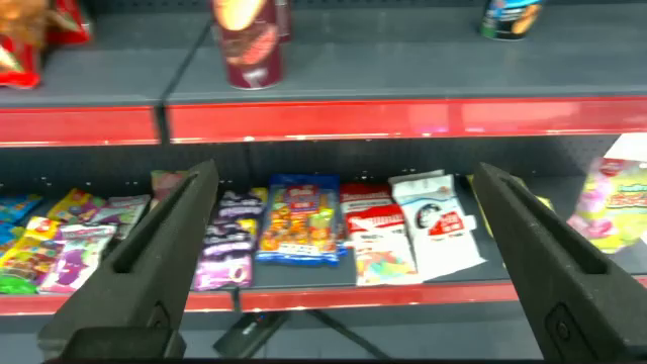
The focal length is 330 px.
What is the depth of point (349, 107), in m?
0.344
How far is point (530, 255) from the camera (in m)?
0.096
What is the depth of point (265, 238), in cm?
67.7
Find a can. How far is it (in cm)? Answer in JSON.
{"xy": [246, 16], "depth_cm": 30.8}
